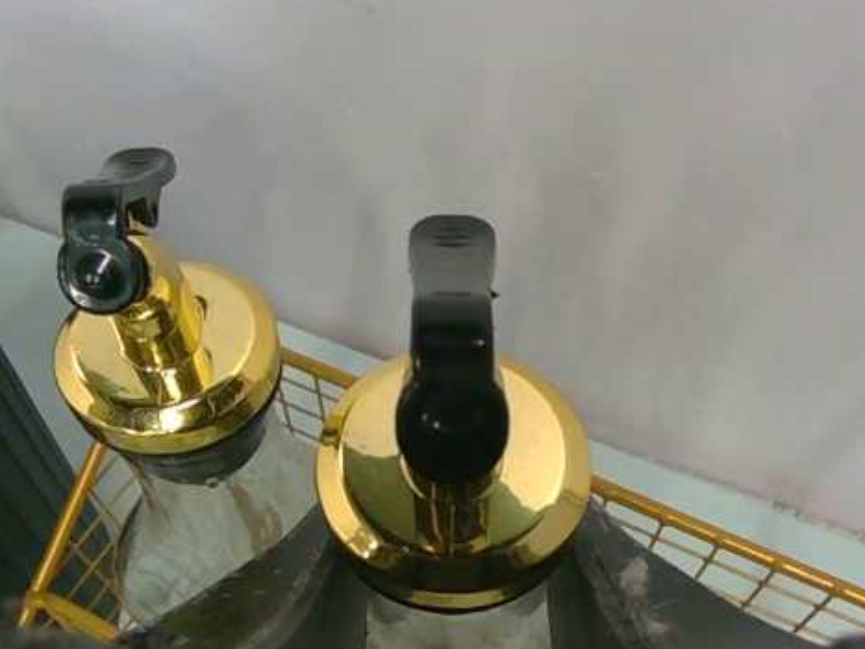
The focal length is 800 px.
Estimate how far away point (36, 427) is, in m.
0.315
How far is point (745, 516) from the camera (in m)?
0.450
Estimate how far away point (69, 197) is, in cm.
10.0
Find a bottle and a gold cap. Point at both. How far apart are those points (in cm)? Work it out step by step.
Bottle: at (169, 343), depth ≈ 12.0 cm
Gold cap: at (452, 470), depth ≈ 9.3 cm
Offset in the image plane ≈ 4.6 cm
Depth offset = 12.0 − 9.3 = 2.7 cm
Straight-line distance = √(offset in the image plane² + depth offset²) = √(4.6² + 2.7²) = 5.3 cm
